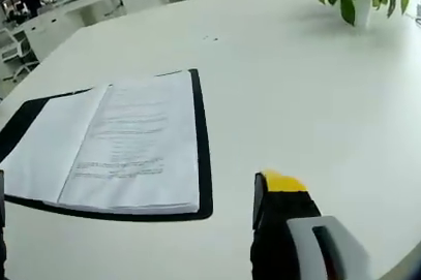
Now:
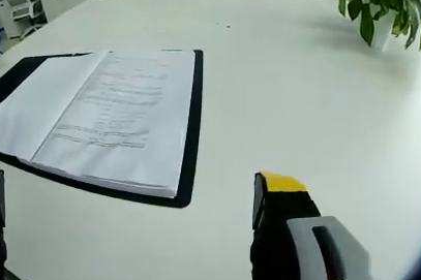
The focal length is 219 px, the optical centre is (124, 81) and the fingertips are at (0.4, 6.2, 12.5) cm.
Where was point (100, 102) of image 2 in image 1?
[112, 136]
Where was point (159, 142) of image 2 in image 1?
[175, 164]
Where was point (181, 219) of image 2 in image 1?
[207, 229]
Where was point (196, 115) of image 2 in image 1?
[202, 133]
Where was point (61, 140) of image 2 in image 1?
[82, 178]
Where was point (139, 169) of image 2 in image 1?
[161, 193]
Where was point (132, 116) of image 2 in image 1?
[144, 145]
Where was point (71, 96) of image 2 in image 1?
[82, 135]
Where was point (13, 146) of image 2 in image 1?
[36, 190]
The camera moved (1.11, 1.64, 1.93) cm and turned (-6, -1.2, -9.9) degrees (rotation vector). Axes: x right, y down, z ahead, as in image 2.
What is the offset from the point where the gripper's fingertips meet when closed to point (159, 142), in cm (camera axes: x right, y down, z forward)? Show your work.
Match in image 1: (175, 164)
Lens distortion: small
Corrected for the turn = (175, 164) rotated by (6, 1.2, 9.9) degrees = (165, 147)
Parallax in x = 165 − 159 = 6 px, too small to triangulate
Depth ≈ 24.1 cm
Right of the camera ≈ 4.1 cm
Down from the camera ≈ 7.0 cm
Offset = (right, down, depth) − fingertips = (4.1, 7.0, 24.1) − (0.4, 6.2, 12.5) = (3.7, 0.8, 11.6) cm
Between the fingers? no
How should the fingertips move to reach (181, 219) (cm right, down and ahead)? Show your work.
Match in image 1: (207, 229)
Lens distortion: too large to triangulate
Depth ≈ 17.1 cm
Right of the camera ≈ 5.4 cm
Down from the camera ≈ 13.1 cm
Offset = (right, down, depth) − fingertips = (5.4, 13.1, 17.1) − (0.4, 6.2, 12.5) = (5.0, 6.9, 4.6) cm
Between the fingers? no
